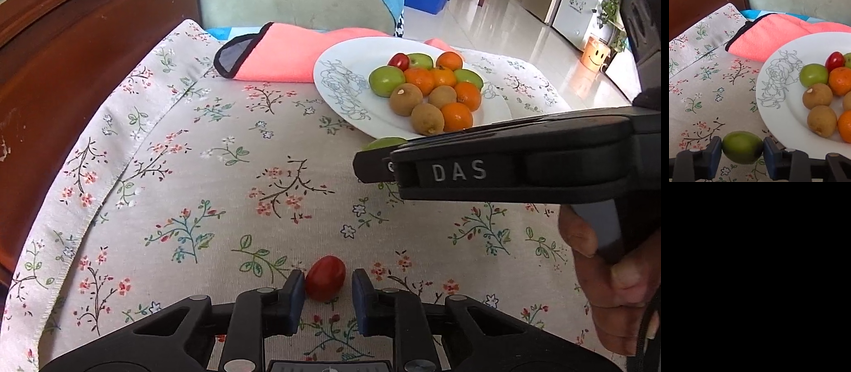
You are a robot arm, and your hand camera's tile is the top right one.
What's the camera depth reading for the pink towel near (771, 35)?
296 mm

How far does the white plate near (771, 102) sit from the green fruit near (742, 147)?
91 mm

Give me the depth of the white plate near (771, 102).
212 mm

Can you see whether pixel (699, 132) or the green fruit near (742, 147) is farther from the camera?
pixel (699, 132)

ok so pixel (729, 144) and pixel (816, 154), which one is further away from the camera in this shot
pixel (816, 154)

